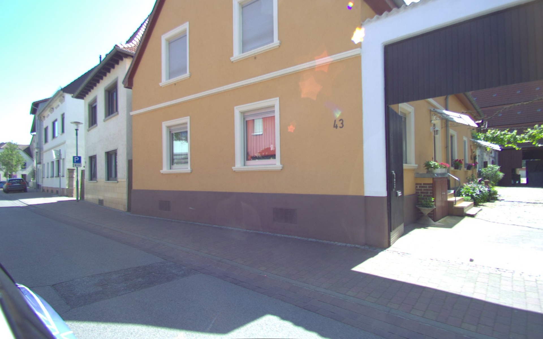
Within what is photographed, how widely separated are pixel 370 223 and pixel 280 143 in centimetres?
280

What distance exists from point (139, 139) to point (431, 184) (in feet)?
33.6

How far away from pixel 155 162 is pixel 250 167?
13.5 feet

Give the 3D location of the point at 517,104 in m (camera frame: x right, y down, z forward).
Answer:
(3.86, -0.95, 4.35)

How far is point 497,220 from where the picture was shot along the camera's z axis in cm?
1387

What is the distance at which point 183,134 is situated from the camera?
9339mm

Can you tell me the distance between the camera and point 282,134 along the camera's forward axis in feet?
23.1

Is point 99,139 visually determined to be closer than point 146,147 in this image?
No

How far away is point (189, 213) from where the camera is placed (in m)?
8.94

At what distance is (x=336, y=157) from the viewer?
242 inches

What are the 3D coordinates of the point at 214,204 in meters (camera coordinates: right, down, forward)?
(-1.56, 1.03, 8.32)

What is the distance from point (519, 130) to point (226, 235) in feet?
133

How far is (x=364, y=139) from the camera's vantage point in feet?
19.1

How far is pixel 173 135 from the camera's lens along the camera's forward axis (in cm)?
974

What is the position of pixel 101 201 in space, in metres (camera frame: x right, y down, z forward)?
(-8.43, 1.65, 14.36)

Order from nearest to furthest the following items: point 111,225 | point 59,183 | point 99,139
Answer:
point 111,225
point 99,139
point 59,183

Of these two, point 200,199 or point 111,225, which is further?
point 111,225

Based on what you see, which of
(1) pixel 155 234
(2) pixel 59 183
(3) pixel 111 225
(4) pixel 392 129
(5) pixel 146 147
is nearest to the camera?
(4) pixel 392 129

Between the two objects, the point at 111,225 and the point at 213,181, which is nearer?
the point at 213,181

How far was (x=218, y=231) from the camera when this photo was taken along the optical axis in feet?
26.7

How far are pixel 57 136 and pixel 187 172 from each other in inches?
955

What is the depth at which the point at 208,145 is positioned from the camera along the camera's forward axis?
8.63 meters

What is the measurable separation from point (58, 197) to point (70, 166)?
2.49 metres
